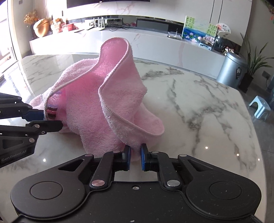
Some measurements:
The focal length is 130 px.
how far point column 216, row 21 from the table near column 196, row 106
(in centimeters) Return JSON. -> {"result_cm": 147.0}
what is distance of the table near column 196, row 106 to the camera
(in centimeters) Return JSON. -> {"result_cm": 27.9}
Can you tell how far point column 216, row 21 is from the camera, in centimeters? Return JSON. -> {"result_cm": 95.0}
